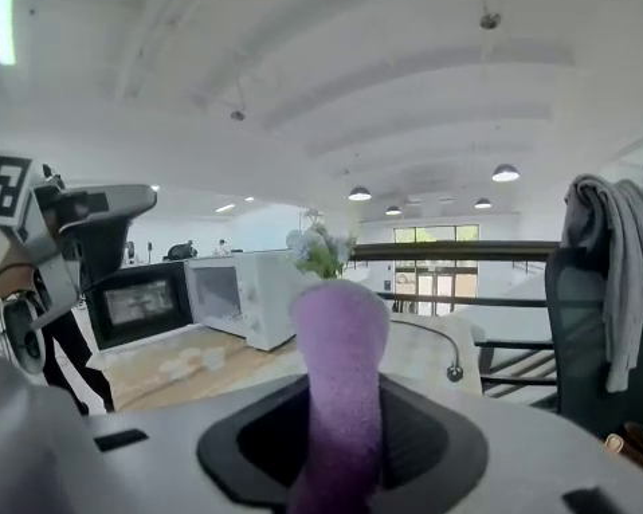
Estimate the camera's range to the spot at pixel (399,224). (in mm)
6827 mm
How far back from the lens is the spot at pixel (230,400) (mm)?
68 mm
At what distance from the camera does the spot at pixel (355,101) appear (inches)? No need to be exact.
122 in
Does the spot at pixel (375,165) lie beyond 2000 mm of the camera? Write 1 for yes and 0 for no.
1
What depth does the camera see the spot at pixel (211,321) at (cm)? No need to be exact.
65 cm
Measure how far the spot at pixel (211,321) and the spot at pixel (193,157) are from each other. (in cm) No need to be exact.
407 cm
